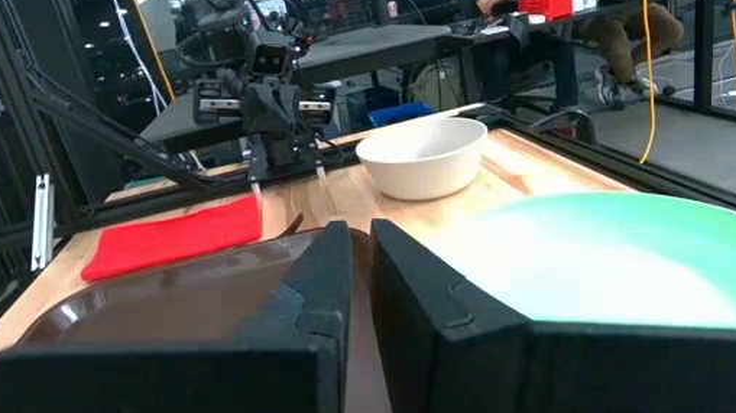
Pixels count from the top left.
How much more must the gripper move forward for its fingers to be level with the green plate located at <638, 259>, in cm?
Around 23.1 centimetres to go.
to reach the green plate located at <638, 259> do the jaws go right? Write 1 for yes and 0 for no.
1
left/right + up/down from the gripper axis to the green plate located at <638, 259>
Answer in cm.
It's 25.8 centimetres right and 15.6 centimetres down.
